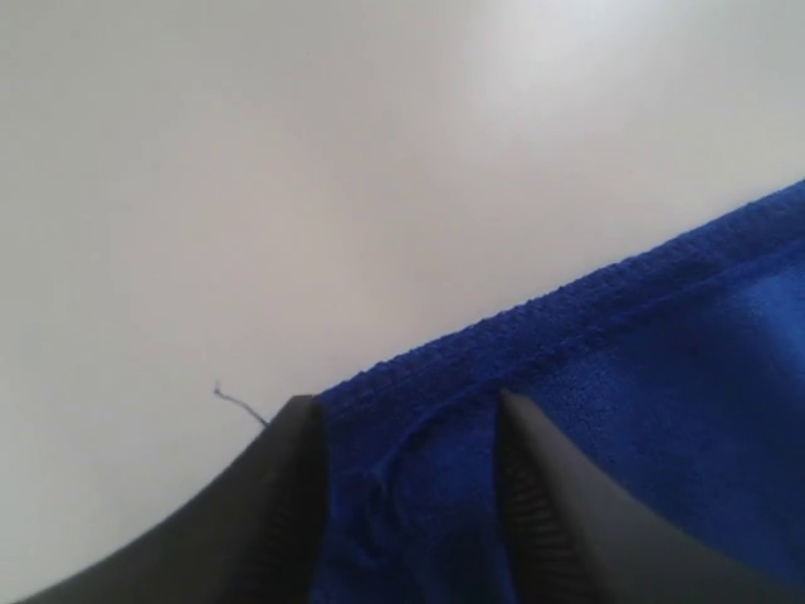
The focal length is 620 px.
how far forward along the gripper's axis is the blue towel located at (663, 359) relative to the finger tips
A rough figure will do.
4 cm or so.
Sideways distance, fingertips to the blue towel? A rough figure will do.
I'd say 7 cm right.
